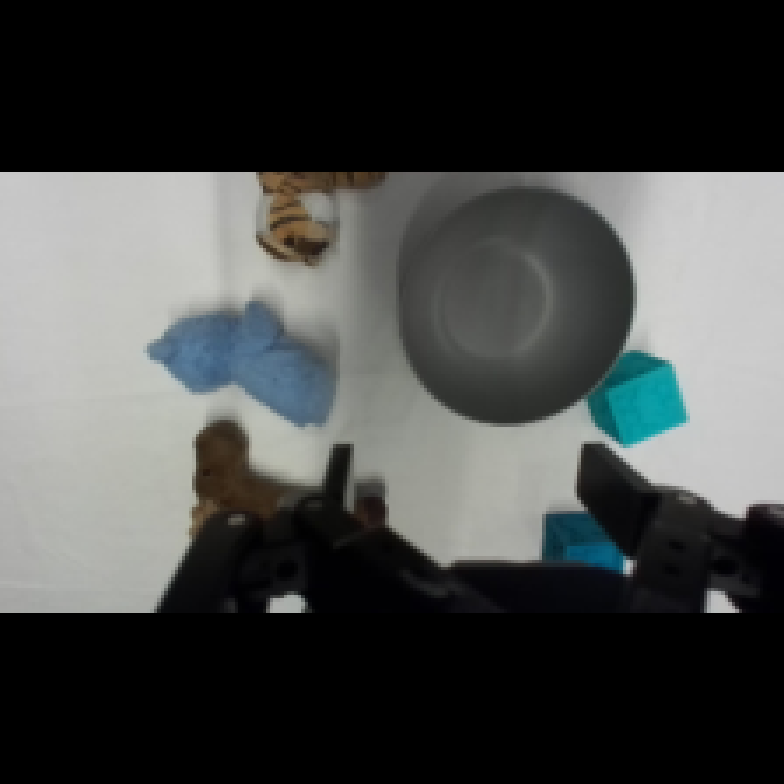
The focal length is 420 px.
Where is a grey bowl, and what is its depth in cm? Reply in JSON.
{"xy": [519, 302], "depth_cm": 36.6}
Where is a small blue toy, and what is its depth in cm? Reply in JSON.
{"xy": [642, 397], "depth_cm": 34.8}
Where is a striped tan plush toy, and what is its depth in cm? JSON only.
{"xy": [299, 208], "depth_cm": 30.0}
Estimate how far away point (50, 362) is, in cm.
37.9
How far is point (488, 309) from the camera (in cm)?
36.7
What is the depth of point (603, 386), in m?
0.357
